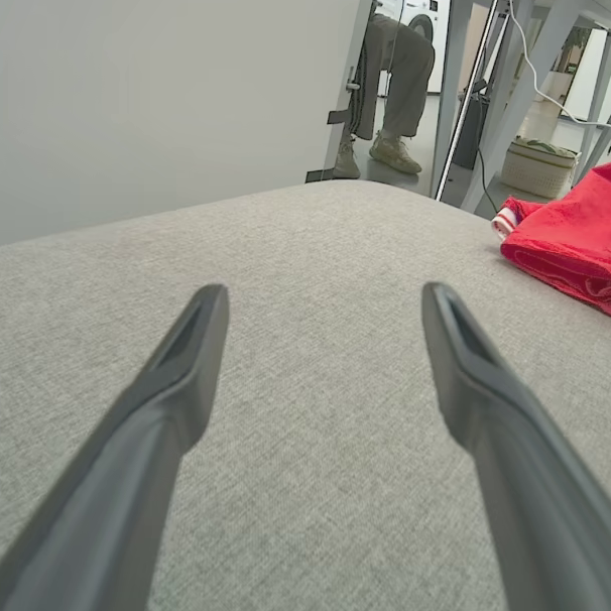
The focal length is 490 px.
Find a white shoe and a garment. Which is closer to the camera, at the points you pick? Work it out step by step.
White shoe: at (388, 150), depth ≈ 202.2 cm
Garment: at (397, 52), depth ≈ 181.6 cm
Depths: 181.6 < 202.2
Closer: garment
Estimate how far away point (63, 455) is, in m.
0.15
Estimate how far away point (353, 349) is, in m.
0.24
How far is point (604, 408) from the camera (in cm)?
24.1
